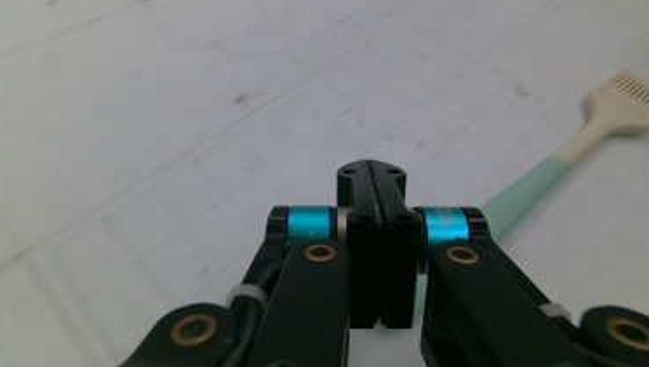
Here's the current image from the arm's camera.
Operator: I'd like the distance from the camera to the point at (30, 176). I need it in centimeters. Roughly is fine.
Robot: 15 centimeters
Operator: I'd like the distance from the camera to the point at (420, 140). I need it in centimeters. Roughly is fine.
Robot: 17 centimeters
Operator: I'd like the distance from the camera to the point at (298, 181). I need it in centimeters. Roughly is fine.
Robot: 16 centimeters
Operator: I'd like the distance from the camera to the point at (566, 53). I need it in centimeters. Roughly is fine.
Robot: 22 centimeters
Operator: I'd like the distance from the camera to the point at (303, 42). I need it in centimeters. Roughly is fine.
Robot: 22 centimeters
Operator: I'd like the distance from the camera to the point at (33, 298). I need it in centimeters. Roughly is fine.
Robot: 13 centimeters
